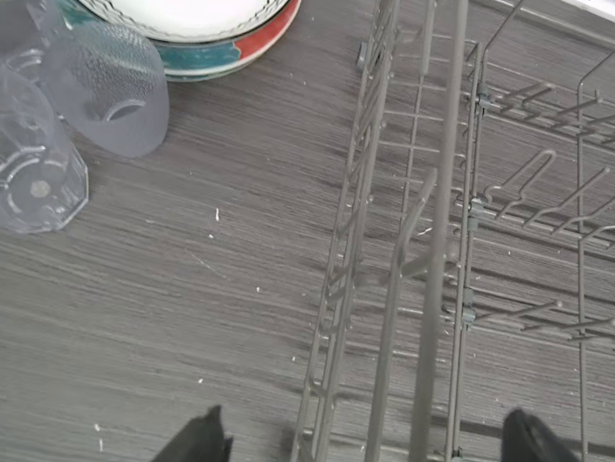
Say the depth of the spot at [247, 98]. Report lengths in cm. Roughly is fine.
39 centimetres
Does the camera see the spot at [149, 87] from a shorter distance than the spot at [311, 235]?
yes
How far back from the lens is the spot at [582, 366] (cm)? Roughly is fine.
35 centimetres
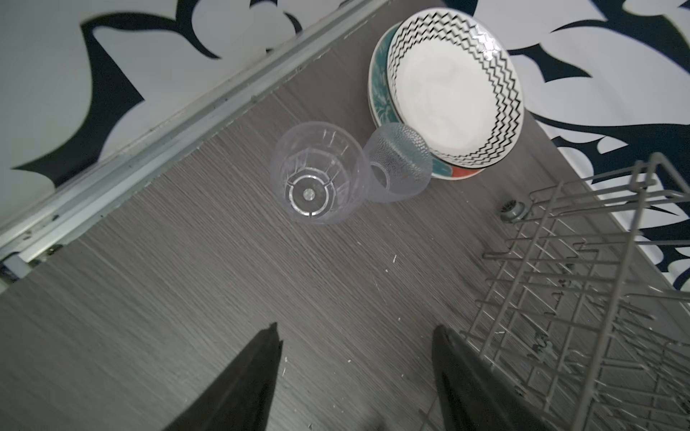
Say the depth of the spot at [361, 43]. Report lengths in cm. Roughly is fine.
35 centimetres
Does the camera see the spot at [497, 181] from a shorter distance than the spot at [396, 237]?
no
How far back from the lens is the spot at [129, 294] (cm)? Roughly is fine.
22 centimetres
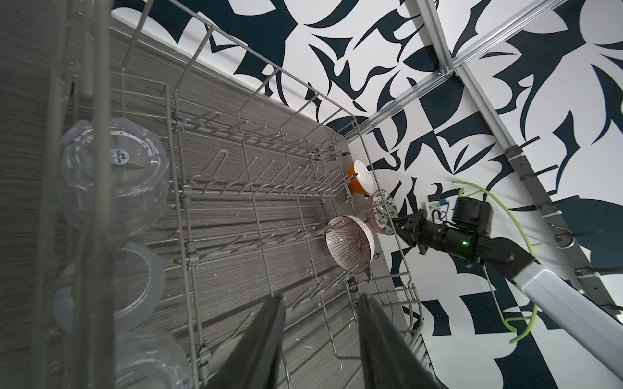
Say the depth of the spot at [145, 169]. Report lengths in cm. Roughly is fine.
18 centimetres
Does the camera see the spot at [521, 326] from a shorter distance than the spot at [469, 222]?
no
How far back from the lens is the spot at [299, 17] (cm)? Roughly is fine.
48 centimetres
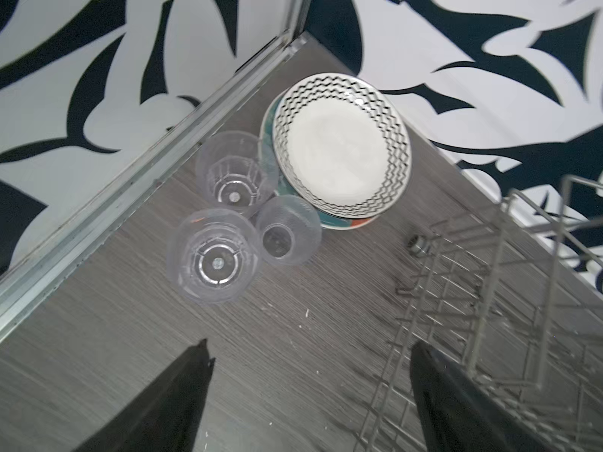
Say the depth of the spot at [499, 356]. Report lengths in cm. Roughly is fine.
40 centimetres
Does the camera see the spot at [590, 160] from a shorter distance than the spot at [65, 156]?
no
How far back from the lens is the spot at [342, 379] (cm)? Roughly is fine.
33 centimetres
